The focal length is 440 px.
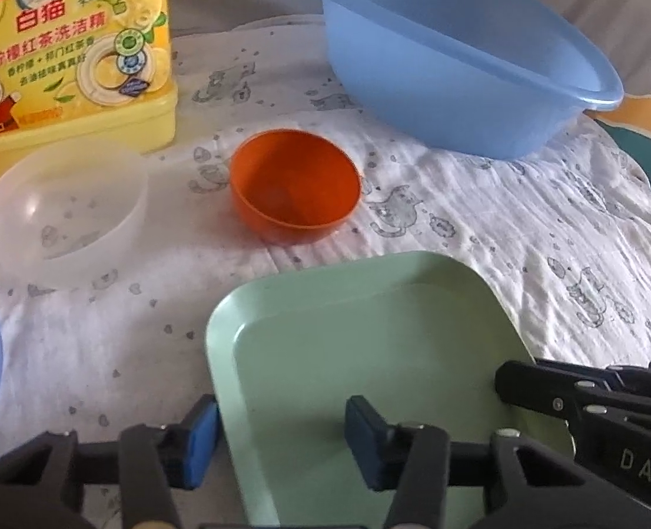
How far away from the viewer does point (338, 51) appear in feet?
1.01

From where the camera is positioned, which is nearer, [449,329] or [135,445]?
[135,445]

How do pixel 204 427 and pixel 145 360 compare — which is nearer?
pixel 204 427

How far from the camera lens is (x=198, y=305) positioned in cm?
19.6

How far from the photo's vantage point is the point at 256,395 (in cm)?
17.2

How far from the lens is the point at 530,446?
0.09 m

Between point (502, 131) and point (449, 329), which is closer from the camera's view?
point (449, 329)

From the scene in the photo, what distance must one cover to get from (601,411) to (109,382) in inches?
7.27

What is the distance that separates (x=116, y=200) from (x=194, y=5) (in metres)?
0.22

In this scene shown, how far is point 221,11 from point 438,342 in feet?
1.11

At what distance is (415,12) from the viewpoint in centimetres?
39.8

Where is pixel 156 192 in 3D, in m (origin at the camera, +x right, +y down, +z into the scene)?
(-0.098, -0.043, 0.241)

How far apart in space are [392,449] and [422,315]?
4.36 inches

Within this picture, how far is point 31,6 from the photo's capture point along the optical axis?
166 mm

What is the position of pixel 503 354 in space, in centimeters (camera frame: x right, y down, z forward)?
(8.6, 4.1, 19.5)

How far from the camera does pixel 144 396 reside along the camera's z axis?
163mm

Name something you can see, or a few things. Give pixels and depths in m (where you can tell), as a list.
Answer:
- clear bowl (65, 218)
- orange bowl (295, 189): 0.240 m
- pale green square plate (365, 348): 0.194 m
- big blue basin (454, 71): 0.239 m
- yellow detergent jug (53, 36): 0.185 m

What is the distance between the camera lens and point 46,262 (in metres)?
0.16
